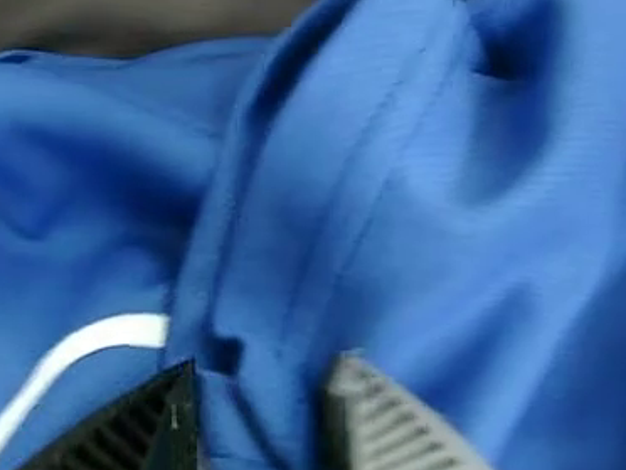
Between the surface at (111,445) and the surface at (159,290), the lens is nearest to the surface at (111,445).
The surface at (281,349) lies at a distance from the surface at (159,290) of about 2.6 cm.
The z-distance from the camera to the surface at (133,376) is 12.5 cm.
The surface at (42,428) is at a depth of 12.1 cm.
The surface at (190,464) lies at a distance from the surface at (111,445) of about 1.7 cm.
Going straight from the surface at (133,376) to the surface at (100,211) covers 3.1 cm.
